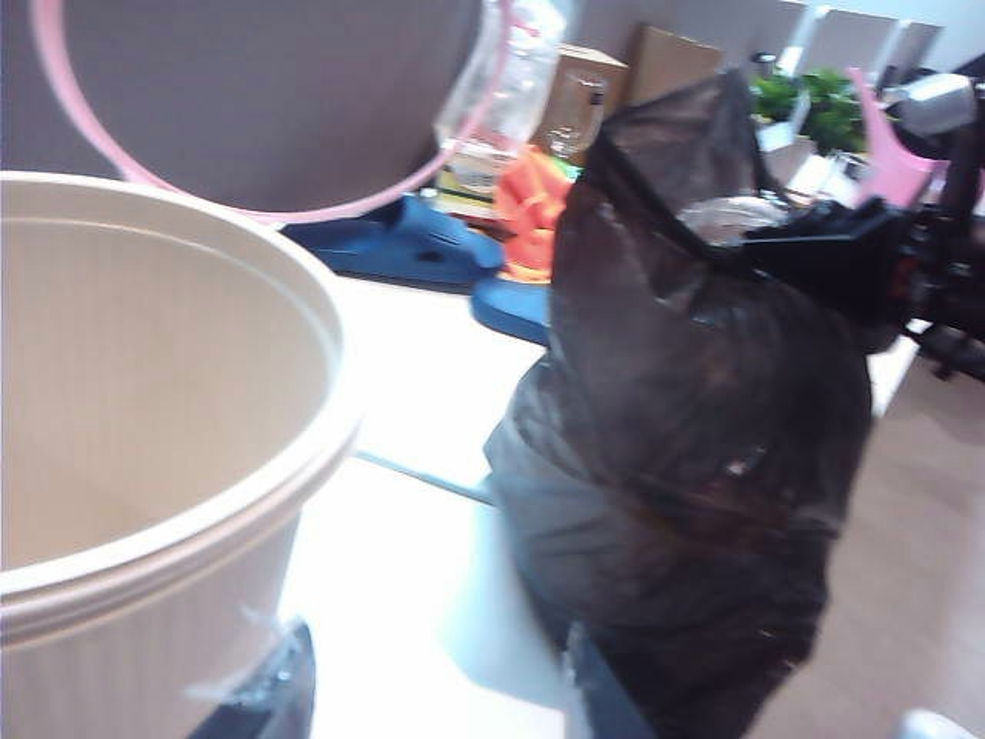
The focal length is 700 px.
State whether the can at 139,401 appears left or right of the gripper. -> left
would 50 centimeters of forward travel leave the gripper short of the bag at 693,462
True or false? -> false
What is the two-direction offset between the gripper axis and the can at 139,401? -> left 19.4 centimeters, down 12.1 centimeters
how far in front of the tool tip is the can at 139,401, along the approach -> 26.2 centimeters
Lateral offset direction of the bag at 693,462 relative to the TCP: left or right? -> right
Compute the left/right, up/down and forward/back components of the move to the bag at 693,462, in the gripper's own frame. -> right 9.9 centimeters, down 12.4 centimeters, forward 21.2 centimeters
